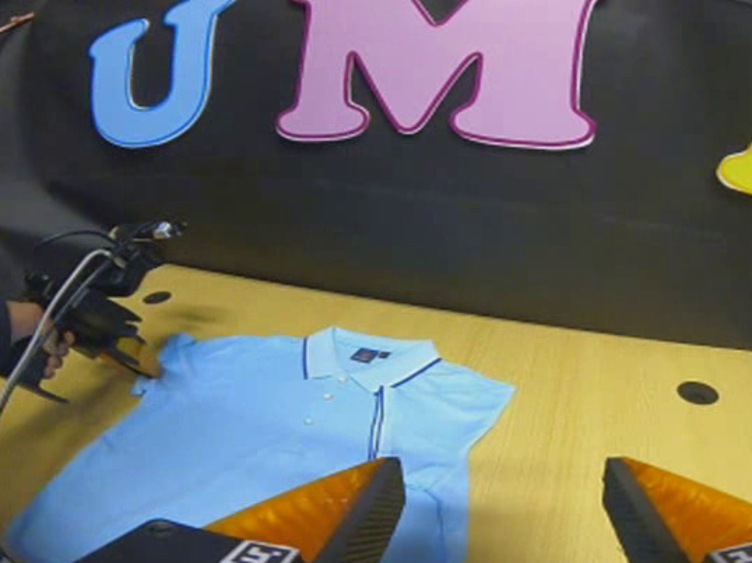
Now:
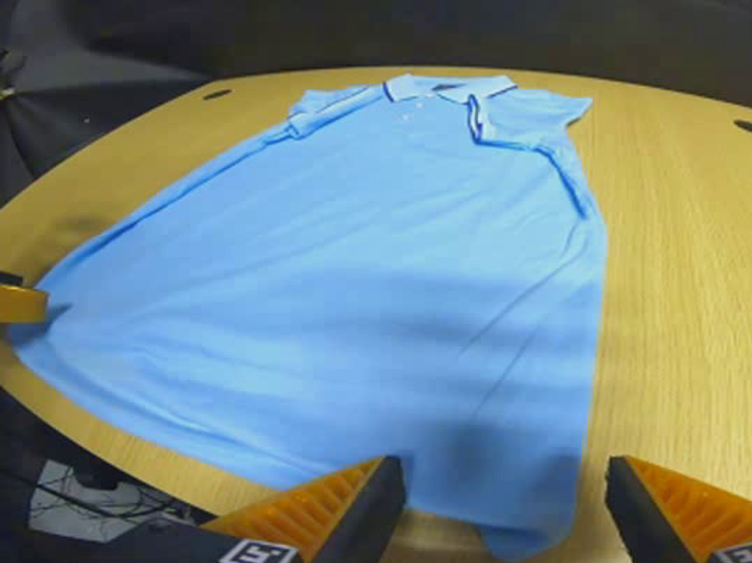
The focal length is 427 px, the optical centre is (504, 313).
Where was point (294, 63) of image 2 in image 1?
[237, 264]
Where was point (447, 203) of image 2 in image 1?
out of view
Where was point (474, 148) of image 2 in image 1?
hidden
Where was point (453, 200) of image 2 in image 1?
out of view
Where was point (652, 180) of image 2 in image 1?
[544, 532]
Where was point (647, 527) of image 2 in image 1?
on the gripper
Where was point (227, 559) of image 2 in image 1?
on the gripper
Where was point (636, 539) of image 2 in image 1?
on the gripper
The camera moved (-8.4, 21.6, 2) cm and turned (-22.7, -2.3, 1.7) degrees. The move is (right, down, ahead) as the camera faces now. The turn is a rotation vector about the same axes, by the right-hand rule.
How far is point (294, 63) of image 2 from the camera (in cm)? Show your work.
Match in image 1: (237, 264)
Lens distortion: too large to triangulate
Depth ≈ 62.8 cm
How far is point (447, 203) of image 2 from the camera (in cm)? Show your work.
Match in image 1: out of view, so can't triangulate
Depth ≈ 31.1 cm
